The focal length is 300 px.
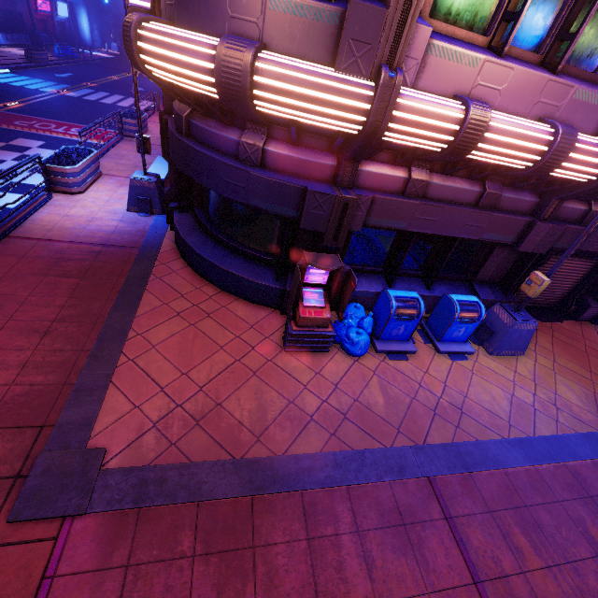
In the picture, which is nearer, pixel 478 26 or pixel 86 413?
pixel 86 413

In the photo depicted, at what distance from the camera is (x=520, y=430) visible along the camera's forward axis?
5887mm

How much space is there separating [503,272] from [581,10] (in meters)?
5.38

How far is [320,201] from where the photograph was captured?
5414 millimetres

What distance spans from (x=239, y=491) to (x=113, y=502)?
155 centimetres

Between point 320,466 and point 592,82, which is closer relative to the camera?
point 320,466

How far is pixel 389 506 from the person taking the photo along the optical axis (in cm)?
434

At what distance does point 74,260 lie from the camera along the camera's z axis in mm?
7121

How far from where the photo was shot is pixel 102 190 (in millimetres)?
10188

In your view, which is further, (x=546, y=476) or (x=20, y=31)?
(x=20, y=31)

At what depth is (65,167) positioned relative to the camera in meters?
9.00

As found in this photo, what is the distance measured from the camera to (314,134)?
545 centimetres

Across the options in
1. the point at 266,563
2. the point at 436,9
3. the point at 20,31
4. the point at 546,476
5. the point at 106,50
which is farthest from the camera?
the point at 106,50

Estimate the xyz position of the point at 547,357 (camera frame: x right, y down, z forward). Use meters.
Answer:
(6.57, 1.55, 7.92)

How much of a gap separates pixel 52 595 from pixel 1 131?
1765 cm

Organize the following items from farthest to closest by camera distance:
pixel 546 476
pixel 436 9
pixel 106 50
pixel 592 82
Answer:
pixel 106 50 > pixel 592 82 > pixel 546 476 > pixel 436 9

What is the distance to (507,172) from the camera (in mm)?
5961

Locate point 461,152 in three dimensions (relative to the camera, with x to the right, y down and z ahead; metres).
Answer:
(2.73, -2.46, 5.03)

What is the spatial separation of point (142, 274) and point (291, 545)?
6237 millimetres

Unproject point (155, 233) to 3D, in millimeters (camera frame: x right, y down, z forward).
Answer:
(-4186, -1923, 8727)

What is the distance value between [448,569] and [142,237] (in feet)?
30.9

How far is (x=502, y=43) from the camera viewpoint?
16.6 ft

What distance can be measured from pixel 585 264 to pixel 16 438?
1368cm
